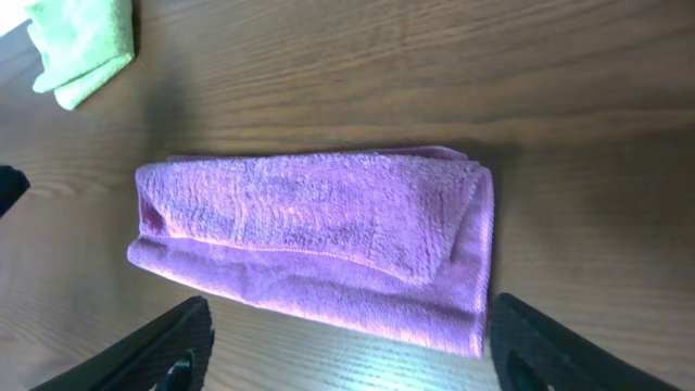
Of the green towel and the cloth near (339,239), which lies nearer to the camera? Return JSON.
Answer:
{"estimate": "cloth"}
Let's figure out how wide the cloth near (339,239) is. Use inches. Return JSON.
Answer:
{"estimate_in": 4.2}
